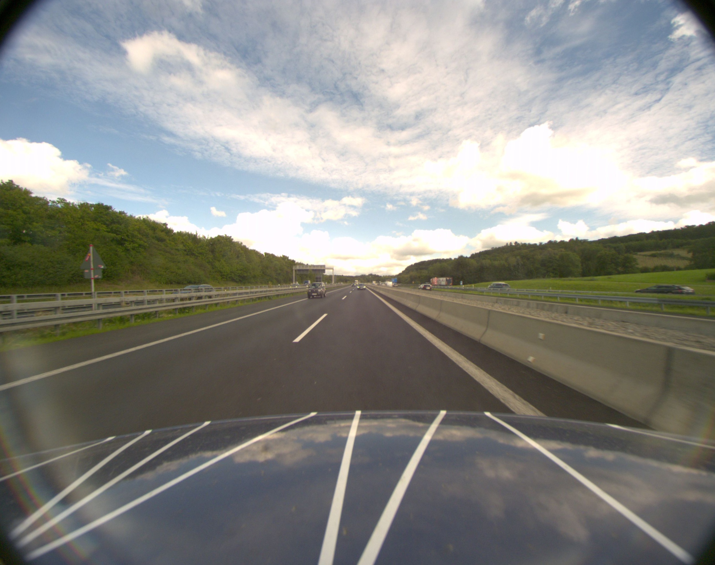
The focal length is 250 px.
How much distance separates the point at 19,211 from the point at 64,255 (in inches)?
212

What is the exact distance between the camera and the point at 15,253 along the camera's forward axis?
22.2 m

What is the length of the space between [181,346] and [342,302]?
14.5 m

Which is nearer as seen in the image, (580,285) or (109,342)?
(109,342)

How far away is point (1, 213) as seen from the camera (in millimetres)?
22914

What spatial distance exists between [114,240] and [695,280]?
97258 millimetres

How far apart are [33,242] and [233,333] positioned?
113ft

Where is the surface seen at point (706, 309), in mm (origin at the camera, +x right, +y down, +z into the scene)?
(21701, 1537, 15698)

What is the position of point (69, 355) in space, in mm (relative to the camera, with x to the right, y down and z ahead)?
(-7401, 1799, 6426)

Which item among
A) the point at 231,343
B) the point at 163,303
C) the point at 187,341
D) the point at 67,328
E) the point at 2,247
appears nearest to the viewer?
the point at 231,343

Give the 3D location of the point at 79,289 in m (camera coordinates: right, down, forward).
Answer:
(-29.99, 0.46, 26.97)

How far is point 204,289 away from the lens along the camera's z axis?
63.9 feet

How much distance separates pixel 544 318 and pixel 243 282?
67.7m

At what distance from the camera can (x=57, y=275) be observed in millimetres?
24971

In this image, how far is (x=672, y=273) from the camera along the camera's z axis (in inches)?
2230

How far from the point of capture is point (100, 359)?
600 cm

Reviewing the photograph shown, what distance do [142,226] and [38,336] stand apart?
1674 inches

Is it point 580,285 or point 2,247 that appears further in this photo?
point 580,285

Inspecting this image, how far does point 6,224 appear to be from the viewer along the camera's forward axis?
22991 millimetres

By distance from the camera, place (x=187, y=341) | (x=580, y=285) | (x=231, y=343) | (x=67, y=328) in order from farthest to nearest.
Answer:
(x=580, y=285)
(x=67, y=328)
(x=187, y=341)
(x=231, y=343)

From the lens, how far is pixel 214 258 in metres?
58.5

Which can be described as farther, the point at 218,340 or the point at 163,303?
the point at 163,303

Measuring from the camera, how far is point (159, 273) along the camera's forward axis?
3920 cm
